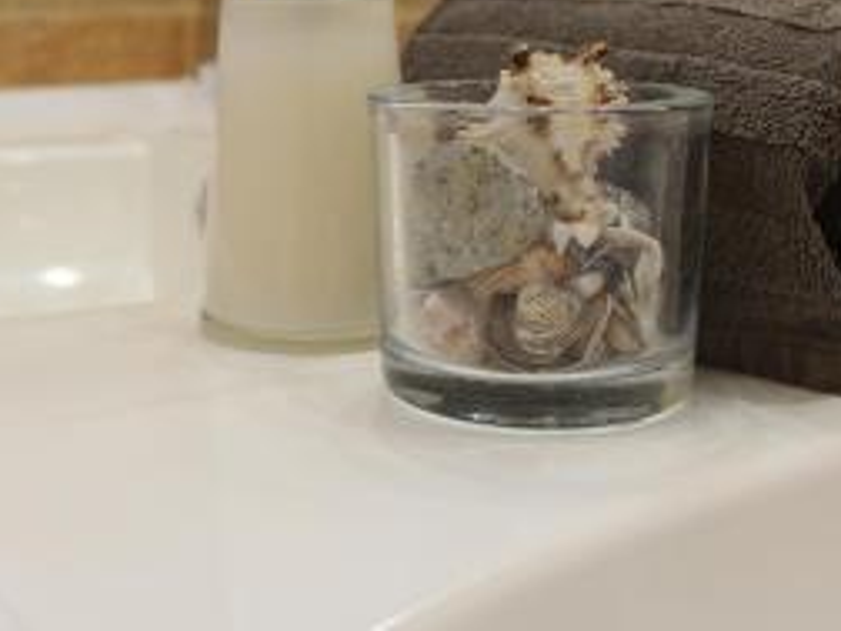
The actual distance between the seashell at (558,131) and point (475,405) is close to 0.082 m.
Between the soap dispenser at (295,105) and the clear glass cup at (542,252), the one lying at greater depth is the soap dispenser.
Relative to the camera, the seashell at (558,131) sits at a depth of 0.657 m.
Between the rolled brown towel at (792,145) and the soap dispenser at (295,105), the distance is 0.168 m.
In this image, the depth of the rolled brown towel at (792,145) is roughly 0.684 m.
